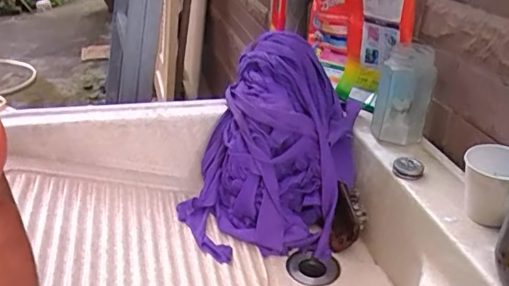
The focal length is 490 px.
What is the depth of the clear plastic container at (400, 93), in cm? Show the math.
Edges: (413, 42), (395, 143)
Physical size ≈ 12.8 cm
Apparent size = √((413 - 395)² + (143 - 42)²) = 103 px
Depth = focal length · physical size / apparent size = 490 · 12.8 / 103 = 60.9 cm
